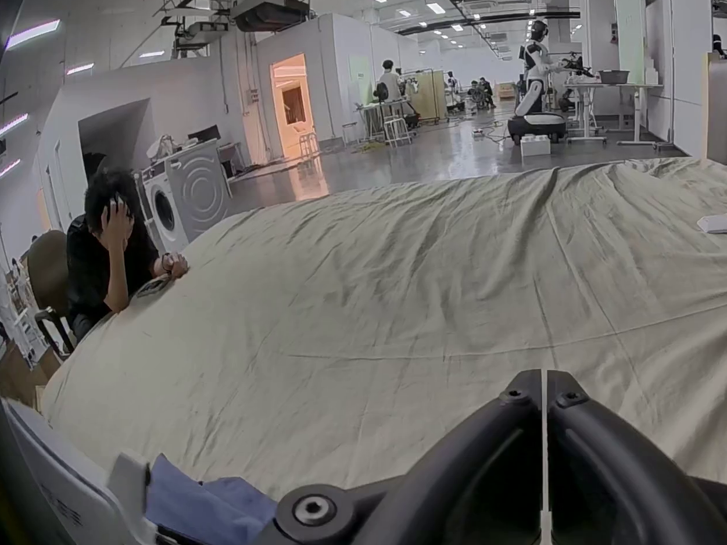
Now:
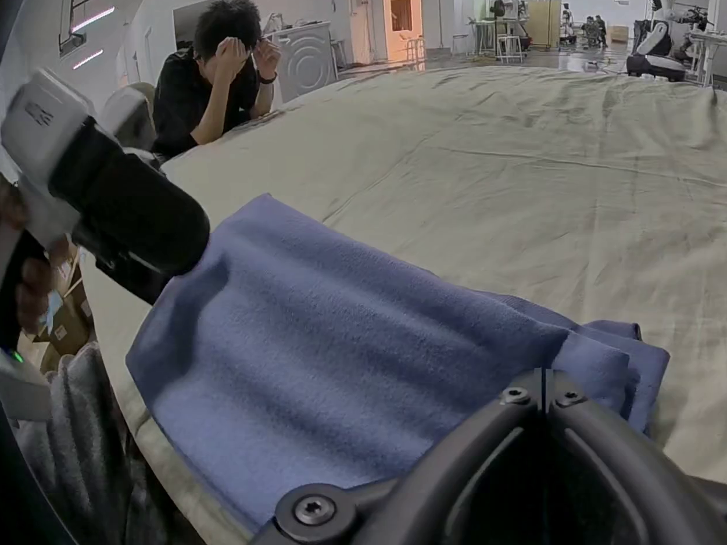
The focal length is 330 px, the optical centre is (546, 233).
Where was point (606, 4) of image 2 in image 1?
[491, 63]
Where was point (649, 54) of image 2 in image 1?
[528, 114]
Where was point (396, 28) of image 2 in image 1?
[290, 120]
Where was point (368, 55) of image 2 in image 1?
[264, 155]
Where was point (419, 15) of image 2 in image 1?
[309, 106]
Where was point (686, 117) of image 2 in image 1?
[498, 242]
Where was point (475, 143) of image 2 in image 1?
[298, 339]
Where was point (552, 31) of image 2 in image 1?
[438, 103]
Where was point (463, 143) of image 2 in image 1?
[290, 341]
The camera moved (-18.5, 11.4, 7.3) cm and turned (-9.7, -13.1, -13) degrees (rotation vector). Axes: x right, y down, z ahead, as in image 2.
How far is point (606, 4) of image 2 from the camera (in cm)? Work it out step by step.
In image 1: (491, 63)
Lens distortion: too large to triangulate
Depth by eye ≈ 573.0 cm
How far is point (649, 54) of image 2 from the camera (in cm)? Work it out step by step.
In image 1: (528, 114)
Lens distortion: too large to triangulate
Depth by eye ≈ 348.2 cm
